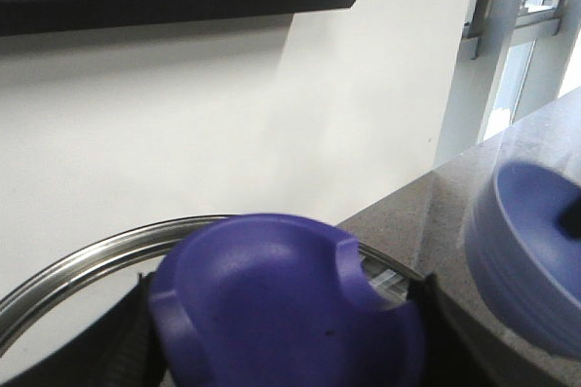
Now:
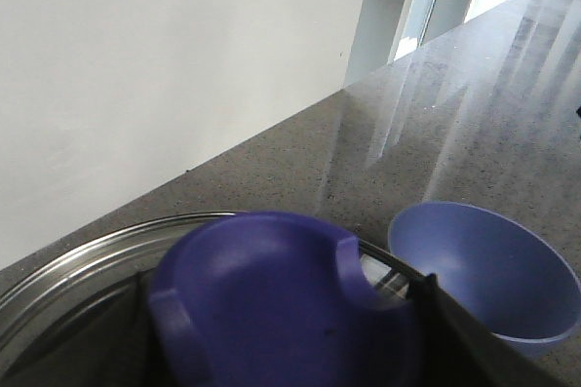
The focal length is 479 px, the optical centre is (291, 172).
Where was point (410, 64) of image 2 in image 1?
[501, 144]
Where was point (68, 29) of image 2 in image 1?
[214, 144]
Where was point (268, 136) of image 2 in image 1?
[363, 217]
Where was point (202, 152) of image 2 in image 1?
hidden
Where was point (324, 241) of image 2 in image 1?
moved
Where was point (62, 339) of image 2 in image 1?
moved
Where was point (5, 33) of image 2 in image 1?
[174, 151]
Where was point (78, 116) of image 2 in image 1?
[216, 207]
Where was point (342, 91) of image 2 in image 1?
[432, 172]
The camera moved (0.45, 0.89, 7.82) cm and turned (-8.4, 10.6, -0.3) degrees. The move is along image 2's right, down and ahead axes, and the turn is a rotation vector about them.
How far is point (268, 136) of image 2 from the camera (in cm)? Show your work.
Same point in image 1: (363, 217)
Lens distortion: small
Without the rotation = (363, 217) rotated by (8.4, -10.6, 0.3) degrees = (274, 146)
Shift in y = 146 − 136 = 10 px
Pixels from centre = 146 − 172 = -26 px
Depth = (focal length × move down − pixels from centre × move ahead) ÷ shift = (479 × 0.89 − (-26) × 7.82) ÷ 10 = (426.31 − (-203.32)) ÷ 10 = 629.63 ÷ 10 = 63.0 cm
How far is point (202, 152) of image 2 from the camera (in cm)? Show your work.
Same point in image 1: hidden, so can't triangulate
Depth ≈ 54.0 cm
